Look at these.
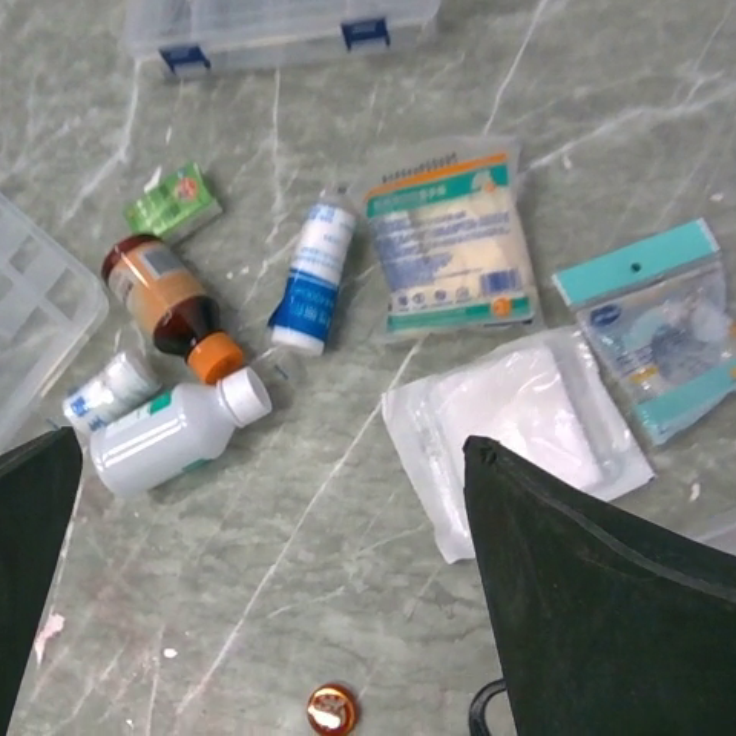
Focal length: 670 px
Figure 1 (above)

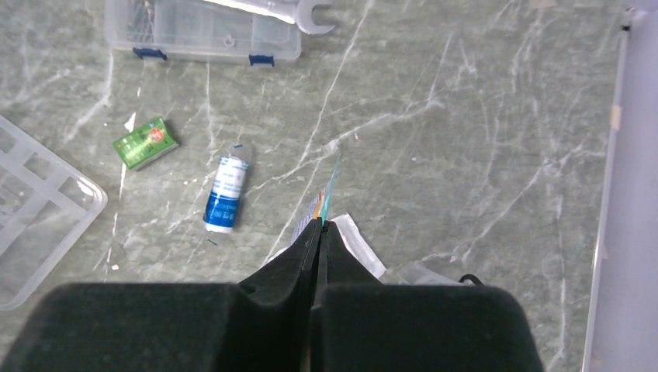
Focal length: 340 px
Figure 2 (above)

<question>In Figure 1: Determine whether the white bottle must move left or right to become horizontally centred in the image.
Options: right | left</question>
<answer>right</answer>
